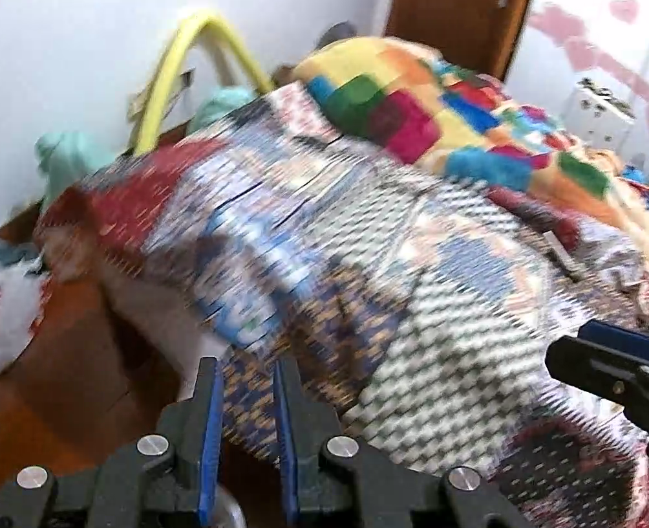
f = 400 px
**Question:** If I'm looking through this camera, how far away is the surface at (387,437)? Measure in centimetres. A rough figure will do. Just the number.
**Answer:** 40

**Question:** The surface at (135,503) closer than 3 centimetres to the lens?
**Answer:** no

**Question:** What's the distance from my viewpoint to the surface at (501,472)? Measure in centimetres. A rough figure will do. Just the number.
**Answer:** 39

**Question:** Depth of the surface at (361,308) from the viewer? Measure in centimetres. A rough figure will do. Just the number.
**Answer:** 44

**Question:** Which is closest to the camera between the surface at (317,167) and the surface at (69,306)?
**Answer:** surface at (317,167)

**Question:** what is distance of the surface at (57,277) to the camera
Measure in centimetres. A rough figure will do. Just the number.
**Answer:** 54

